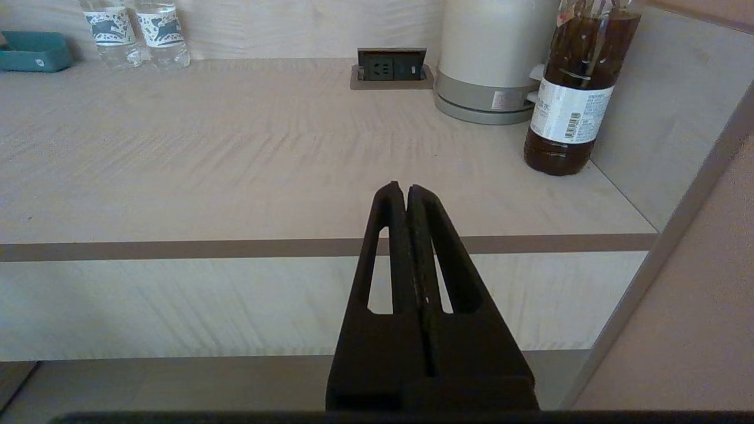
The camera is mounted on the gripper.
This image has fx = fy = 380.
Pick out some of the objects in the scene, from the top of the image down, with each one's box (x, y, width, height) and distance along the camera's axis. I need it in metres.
clear water bottle: [135, 0, 55, 69]; 0.614 m
clear water bottle: [80, 0, 63, 69]; 0.629 m
brown plastic bottle: [524, 0, 119, 175]; 0.298 m
white electric kettle: [434, 0, 126, 125]; 0.426 m
teal tray: [0, 31, 73, 41]; 0.627 m
black power outlet: [358, 48, 68, 33]; 0.607 m

